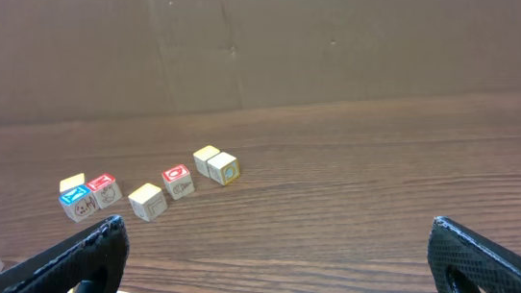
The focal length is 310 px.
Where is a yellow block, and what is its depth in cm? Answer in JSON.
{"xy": [147, 191], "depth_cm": 38.4}
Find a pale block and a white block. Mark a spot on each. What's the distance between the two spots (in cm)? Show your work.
Pale block: pixel (224, 167), depth ≈ 41.6 cm
White block: pixel (104, 188), depth ≈ 41.0 cm
Gap across the image ≈ 16.1 cm
Depth gap = 41.6 - 41.0 = 0.6 cm
Straight-line distance = √(gap across the image² + depth gap²) = √(16.1² + 0.6²) = 16.1 cm
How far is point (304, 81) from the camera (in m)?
0.611
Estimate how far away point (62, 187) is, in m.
0.416
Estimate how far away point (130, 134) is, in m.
0.614
